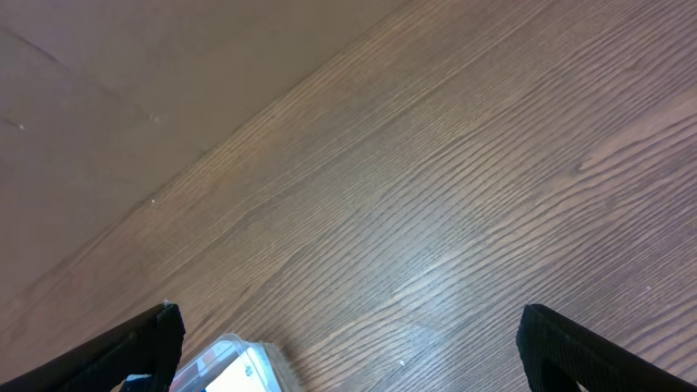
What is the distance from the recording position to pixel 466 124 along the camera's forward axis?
47.9 centimetres

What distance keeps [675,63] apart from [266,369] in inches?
23.57

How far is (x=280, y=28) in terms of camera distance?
49.4cm

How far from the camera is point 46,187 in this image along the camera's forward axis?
497 mm

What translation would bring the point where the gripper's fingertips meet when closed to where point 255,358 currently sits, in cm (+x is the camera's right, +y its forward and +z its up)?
(-10.1, 30.0, -15.0)

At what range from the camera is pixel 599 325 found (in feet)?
1.186

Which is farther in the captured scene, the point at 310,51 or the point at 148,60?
the point at 310,51

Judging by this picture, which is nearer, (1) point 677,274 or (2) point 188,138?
(1) point 677,274

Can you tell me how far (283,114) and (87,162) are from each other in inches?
11.52

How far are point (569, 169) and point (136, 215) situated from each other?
67.0cm

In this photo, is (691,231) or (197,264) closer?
(691,231)

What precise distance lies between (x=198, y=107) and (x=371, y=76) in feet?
0.878

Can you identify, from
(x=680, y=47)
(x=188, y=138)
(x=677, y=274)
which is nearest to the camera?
(x=677, y=274)

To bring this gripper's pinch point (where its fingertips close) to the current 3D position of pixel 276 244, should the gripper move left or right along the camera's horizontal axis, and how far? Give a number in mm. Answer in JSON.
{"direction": "left", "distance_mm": 100}

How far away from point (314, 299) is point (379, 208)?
0.149 metres

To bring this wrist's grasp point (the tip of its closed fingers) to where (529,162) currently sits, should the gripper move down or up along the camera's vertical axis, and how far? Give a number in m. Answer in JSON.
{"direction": "up", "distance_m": 0.074}

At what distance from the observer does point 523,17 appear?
50.4 cm

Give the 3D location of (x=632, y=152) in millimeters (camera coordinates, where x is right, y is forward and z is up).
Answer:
(331, 404, 48)

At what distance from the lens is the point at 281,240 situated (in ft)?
1.679

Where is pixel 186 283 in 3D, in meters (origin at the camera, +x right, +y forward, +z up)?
(-0.243, 0.540, -0.137)

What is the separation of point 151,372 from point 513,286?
0.398 meters

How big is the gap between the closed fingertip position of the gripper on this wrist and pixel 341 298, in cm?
37.5

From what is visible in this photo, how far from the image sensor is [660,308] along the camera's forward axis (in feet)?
1.149

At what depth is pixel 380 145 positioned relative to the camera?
51.1cm

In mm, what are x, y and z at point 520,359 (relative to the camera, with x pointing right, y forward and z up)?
(186, 373, -176)

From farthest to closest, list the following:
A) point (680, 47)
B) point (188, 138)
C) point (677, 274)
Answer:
point (188, 138) → point (680, 47) → point (677, 274)

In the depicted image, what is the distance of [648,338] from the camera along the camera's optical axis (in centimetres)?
34.6
